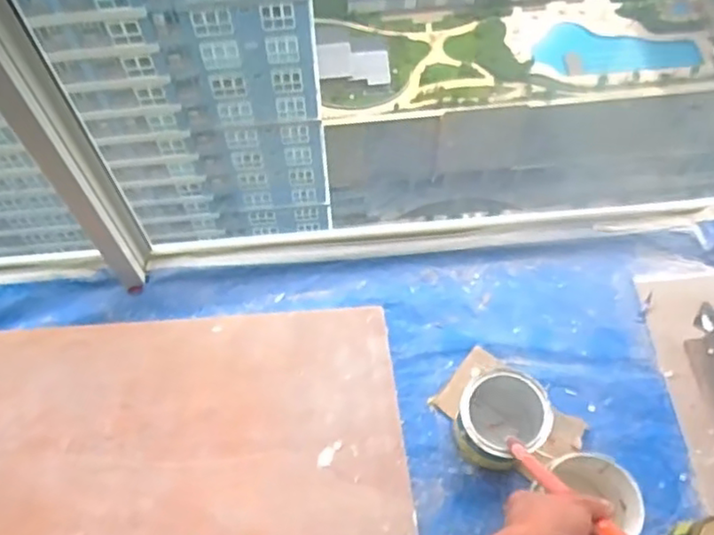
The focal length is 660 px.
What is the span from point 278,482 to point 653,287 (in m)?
0.949

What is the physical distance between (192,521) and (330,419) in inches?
13.49

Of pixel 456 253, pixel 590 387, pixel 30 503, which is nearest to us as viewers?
pixel 30 503

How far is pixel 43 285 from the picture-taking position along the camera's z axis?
1556mm

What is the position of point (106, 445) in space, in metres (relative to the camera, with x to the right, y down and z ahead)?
(-0.520, 0.370, 1.343)

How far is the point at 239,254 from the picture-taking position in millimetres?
1567

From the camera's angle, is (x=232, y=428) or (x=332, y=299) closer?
(x=232, y=428)

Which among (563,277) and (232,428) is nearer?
(232,428)

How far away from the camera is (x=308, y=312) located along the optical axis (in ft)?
4.964

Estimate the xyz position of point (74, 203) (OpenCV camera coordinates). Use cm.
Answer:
(-55.5, -12.6, 126.9)

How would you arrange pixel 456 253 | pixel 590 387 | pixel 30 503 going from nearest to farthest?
1. pixel 30 503
2. pixel 590 387
3. pixel 456 253

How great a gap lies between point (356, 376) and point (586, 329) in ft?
1.776

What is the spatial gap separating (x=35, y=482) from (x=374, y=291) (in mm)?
831

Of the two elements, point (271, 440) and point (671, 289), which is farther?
point (671, 289)

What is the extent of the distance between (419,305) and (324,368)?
27.7 centimetres

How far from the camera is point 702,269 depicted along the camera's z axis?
5.275 ft

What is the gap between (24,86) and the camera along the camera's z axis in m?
1.035

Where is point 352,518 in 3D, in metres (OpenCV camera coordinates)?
(-0.010, 0.508, 1.329)

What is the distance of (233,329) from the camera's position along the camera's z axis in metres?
1.486

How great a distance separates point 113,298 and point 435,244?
77.8 cm

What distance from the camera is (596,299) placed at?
1552 millimetres

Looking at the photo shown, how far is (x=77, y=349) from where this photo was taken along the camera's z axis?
1.409 m

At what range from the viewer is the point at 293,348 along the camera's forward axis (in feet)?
4.852
